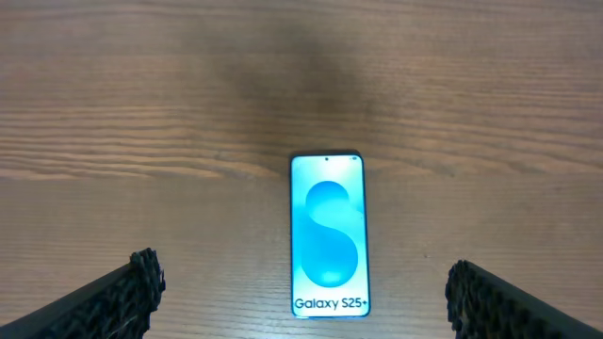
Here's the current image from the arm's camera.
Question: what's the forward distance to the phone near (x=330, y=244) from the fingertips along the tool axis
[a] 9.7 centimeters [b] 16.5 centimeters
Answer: b

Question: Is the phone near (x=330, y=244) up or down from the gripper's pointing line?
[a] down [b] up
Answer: a

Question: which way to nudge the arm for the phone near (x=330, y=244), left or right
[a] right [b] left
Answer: a

